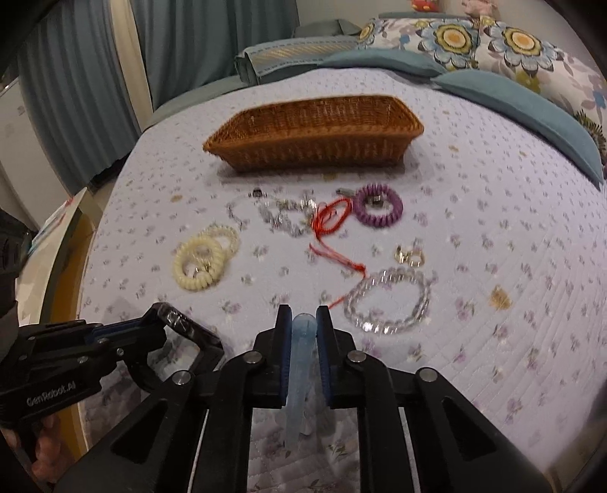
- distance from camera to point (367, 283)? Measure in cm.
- 16.9 centimeters
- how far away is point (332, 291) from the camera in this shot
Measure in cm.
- 16.9 centimeters
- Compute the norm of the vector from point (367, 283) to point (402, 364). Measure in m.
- 0.067 meters
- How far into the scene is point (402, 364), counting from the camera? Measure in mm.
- 122 millimeters
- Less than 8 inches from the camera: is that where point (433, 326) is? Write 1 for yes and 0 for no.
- 1
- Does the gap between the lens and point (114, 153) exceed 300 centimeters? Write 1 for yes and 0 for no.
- 0
